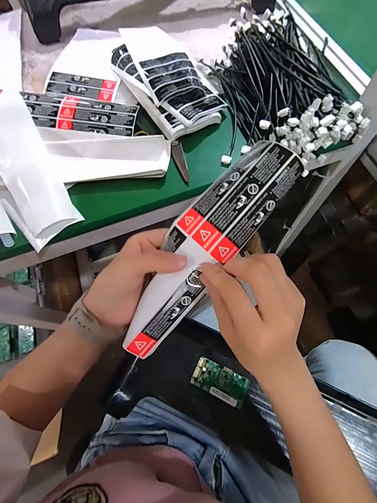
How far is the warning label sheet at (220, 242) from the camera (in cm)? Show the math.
Opposite edges: (291, 150), (123, 349)
Real size ≈ 25.4 cm
Size in pixels = √((291 − 123)² + (349 − 150)²) = 260 px
Focal length ≈ 250 px
Depth = focal length × real size ÷ size in pixels = 250 × 25.4 ÷ 260 = 24.4 cm
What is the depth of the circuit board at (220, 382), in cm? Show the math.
Opposite edges: (195, 367), (246, 396)
Real size ≈ 10.3 cm
Size in pixels = √((246 − 195)² + (396 − 367)²) = 59 px
Depth = focal length × real size ÷ size in pixels = 250 × 10.3 ÷ 59 = 43.6 cm
